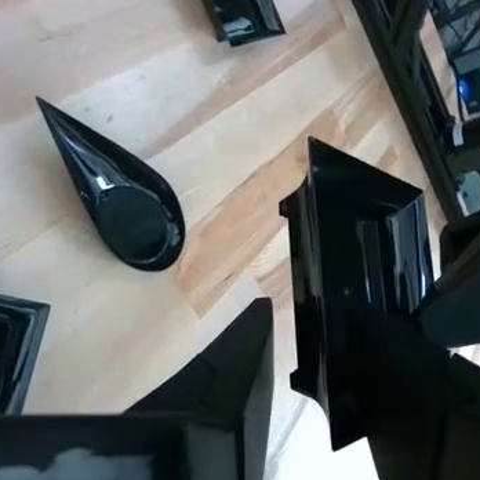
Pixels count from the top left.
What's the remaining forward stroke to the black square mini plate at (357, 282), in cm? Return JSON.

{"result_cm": 0.7}

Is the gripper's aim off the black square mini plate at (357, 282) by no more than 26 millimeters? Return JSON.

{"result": true}

